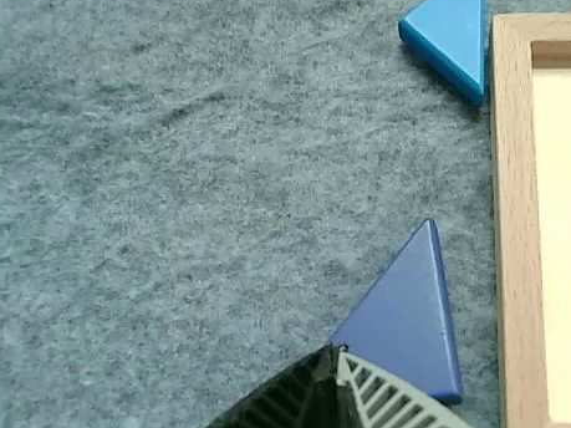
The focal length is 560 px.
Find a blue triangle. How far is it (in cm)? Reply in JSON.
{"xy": [444, 30], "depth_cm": 15.8}
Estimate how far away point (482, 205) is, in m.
0.15
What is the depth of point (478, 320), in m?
0.15
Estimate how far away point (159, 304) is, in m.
0.15
